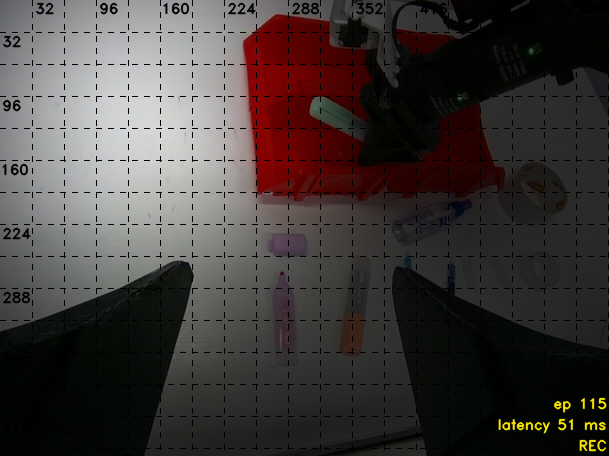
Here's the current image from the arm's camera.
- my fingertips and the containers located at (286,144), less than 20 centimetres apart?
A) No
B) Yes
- A
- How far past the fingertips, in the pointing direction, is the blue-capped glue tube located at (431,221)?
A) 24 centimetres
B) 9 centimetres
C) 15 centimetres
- A
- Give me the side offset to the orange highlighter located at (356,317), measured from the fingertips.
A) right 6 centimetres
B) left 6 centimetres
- A
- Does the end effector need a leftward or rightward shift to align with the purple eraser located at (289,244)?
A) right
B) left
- B
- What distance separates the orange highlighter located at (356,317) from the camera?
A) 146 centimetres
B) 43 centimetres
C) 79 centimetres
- B
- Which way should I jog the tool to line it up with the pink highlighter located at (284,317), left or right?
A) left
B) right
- A
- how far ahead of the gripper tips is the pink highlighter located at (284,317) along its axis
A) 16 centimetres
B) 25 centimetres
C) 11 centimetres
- C
